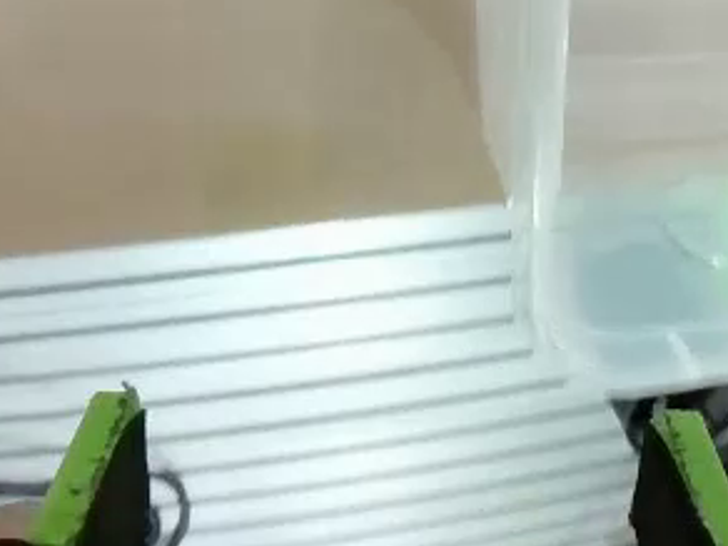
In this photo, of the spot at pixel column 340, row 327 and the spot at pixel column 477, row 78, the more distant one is the spot at pixel column 340, row 327.
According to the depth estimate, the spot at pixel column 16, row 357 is 0.482 meters from the camera.
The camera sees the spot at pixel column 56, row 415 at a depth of 0.510 meters.
